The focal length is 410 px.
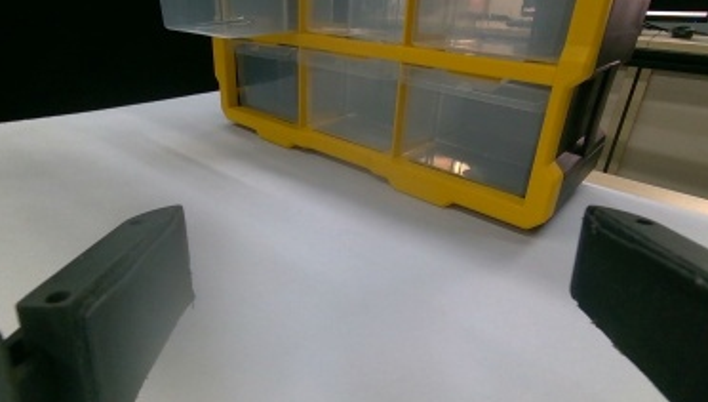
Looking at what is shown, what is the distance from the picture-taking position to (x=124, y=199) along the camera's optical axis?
32.9 centimetres

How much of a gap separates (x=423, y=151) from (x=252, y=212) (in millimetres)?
151

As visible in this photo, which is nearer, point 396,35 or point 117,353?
point 117,353

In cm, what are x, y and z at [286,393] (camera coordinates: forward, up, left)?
(18.1, -8.4, 3.0)

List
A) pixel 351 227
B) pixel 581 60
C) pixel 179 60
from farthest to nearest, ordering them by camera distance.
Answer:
pixel 179 60 > pixel 351 227 > pixel 581 60

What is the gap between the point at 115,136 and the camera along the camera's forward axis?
1.491 feet

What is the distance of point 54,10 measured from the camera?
805 millimetres

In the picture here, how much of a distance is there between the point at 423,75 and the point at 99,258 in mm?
289

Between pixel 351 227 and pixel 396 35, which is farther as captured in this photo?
pixel 396 35

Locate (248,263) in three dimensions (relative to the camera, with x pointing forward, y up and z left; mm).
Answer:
(261, -40, 67)

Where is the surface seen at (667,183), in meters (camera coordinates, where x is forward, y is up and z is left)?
(1.285, 0.053, -0.957)

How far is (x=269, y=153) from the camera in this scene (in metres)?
0.430

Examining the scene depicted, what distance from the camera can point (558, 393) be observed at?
0.188m

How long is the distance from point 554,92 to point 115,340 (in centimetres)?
26.9

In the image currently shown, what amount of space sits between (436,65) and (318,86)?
0.139m

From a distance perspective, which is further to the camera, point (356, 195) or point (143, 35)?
point (143, 35)

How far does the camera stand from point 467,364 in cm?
19.9

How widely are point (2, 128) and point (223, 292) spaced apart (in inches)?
16.73

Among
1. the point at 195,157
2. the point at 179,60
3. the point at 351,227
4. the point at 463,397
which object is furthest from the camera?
the point at 179,60

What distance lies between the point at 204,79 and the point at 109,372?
107.9cm

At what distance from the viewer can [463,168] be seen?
33.4 centimetres

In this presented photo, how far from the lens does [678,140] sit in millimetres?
1229

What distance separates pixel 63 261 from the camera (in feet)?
0.827
